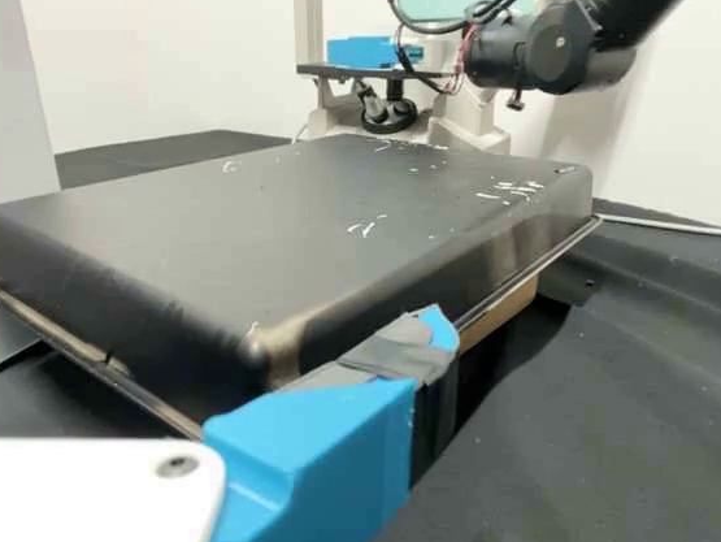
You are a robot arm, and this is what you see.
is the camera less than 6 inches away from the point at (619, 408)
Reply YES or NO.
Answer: NO
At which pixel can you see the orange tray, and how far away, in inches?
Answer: can't see any orange tray
